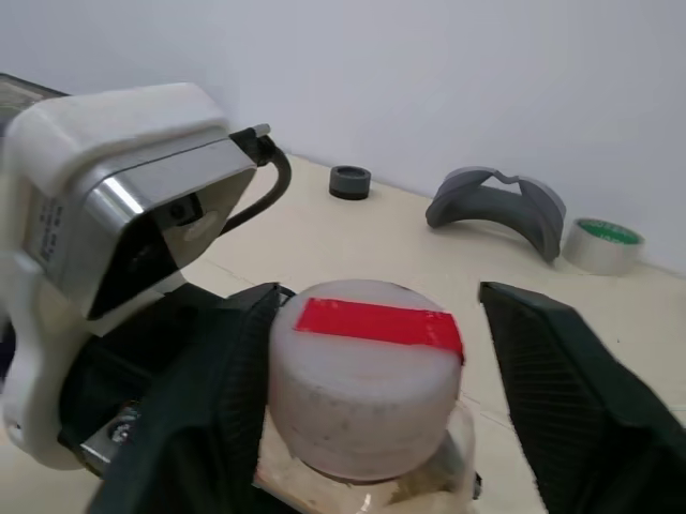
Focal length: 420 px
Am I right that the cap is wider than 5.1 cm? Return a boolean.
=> false
